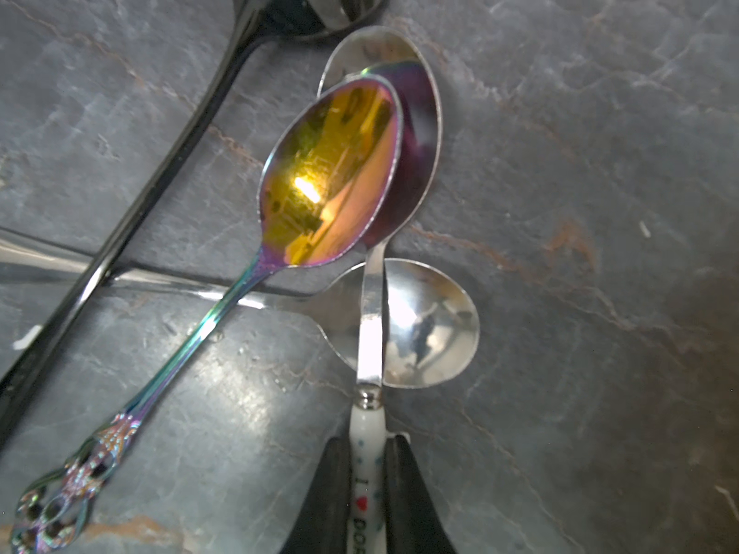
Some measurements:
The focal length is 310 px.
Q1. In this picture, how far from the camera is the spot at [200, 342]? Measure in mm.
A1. It's roughly 97 millimetres from the lens.

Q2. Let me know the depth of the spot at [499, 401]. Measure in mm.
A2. Close to 103 millimetres.

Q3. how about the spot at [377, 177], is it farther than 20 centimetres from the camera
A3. no

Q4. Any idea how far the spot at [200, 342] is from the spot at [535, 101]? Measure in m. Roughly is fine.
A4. Somewhere around 0.13 metres.

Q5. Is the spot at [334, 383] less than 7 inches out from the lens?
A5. yes

